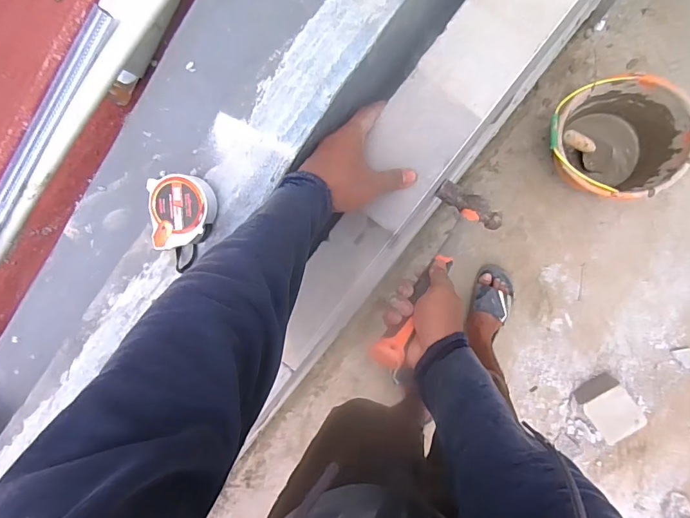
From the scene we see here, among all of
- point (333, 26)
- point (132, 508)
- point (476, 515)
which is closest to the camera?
point (132, 508)

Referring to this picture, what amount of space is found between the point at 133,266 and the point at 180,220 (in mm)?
101

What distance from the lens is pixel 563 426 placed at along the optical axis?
1.287 m

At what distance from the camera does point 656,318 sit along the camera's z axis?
49.05 inches

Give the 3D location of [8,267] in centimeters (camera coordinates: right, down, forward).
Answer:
(-53.1, 1.3, 68.4)

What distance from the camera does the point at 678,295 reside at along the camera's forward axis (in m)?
1.236

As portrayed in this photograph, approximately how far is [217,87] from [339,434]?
0.587m

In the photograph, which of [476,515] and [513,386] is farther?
[513,386]

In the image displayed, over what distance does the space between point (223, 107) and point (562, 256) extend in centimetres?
113.4

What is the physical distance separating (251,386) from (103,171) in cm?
37.2

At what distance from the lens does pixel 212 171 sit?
0.472 meters

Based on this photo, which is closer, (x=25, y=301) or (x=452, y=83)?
(x=452, y=83)

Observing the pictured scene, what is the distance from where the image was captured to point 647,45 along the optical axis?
1.201 meters

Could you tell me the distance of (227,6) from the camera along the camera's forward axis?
0.488 m

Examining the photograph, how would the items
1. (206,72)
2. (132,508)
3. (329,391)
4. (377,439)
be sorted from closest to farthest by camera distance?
1. (132,508)
2. (206,72)
3. (377,439)
4. (329,391)

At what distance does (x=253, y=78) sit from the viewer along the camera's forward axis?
46.7cm

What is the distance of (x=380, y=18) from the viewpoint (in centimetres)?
43.8

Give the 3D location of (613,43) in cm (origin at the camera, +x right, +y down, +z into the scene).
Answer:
(76.2, -61.1, 122.1)

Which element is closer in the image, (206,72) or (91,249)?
(206,72)

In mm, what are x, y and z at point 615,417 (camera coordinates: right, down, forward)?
(735, 429, 1169)

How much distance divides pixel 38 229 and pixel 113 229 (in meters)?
0.214

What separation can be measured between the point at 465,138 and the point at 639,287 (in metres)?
1.080

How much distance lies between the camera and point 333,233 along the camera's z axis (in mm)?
733
